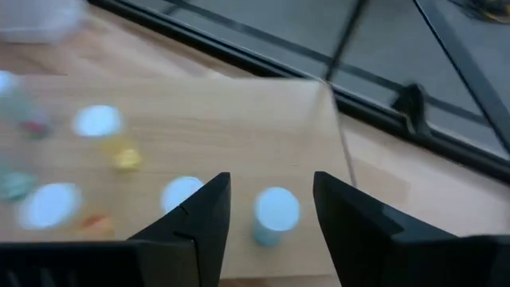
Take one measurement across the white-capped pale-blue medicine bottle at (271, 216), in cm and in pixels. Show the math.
Real span ≈ 2.6 cm
Opposite edges: (254, 215), (299, 218)
Apparent span = √((299 - 254)² + (218 - 215)²) = 45 px
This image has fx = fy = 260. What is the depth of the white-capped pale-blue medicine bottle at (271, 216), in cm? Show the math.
Distance = focal length × real span / apparent span = 260 × 2.6 / 45 = 15.0 cm
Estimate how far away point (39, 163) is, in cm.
22.1
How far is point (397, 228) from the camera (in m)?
0.063
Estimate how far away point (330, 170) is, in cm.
23.2
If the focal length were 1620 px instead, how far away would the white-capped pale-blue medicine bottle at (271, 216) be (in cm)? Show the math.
Distance = focal length × real span / apparent span = 1620 × 2.6 / 45 = 93.6 cm
